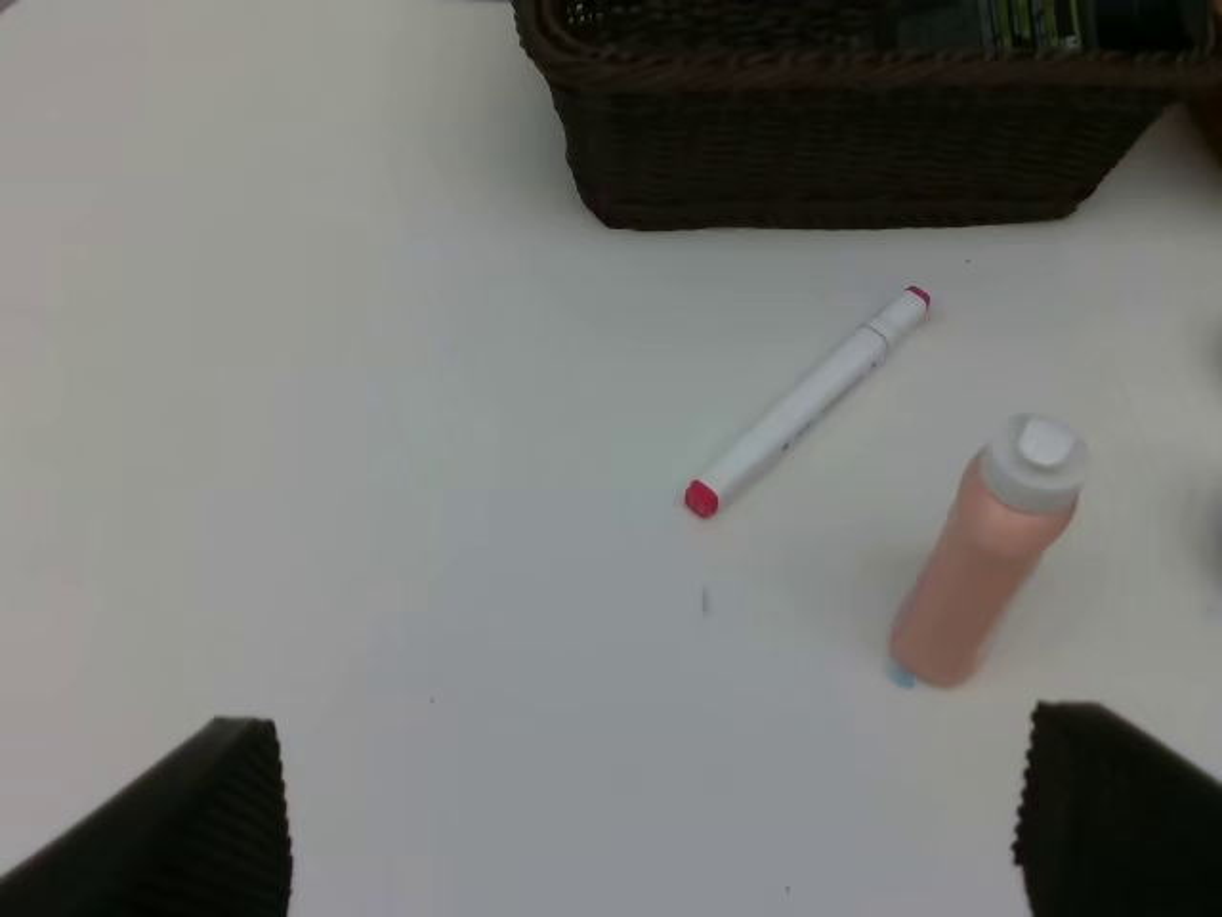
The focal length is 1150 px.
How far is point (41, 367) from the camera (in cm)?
44.1
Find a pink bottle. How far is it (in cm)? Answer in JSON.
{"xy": [1016, 501], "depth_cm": 33.4}
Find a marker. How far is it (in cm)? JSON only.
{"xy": [881, 335], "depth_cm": 48.0}
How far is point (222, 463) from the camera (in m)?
0.430
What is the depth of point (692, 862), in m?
0.384
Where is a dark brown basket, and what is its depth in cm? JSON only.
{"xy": [715, 113], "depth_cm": 43.6}
